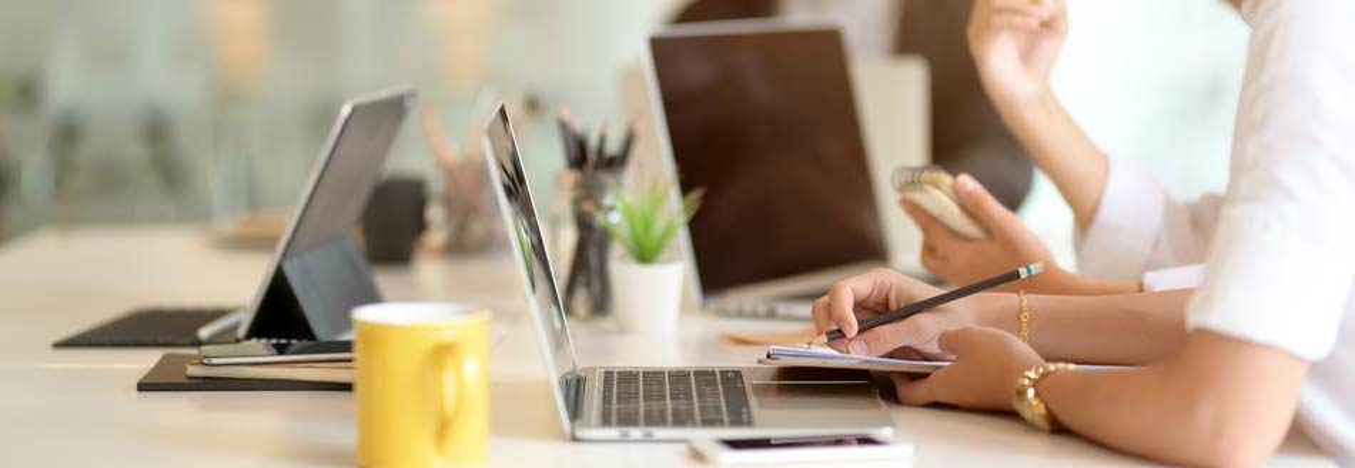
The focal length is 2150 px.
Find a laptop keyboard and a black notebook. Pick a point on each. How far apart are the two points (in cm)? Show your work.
Laptop keyboard: pixel (675, 398), depth ≈ 137.9 cm
Black notebook: pixel (180, 381), depth ≈ 146.1 cm
Offset across the image ≈ 33.7 cm
Depth offset = 146.1 - 137.9 = 8.2 cm
Straight-line distance = sqrt(offset across the image^2 + depth offset^2) = sqrt(33.7^2 + 8.2^2) = 34.7 cm
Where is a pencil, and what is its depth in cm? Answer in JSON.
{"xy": [939, 300], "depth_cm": 145.1}
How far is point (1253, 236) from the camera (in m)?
1.242
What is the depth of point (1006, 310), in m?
1.492
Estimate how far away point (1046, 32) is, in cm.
179.5
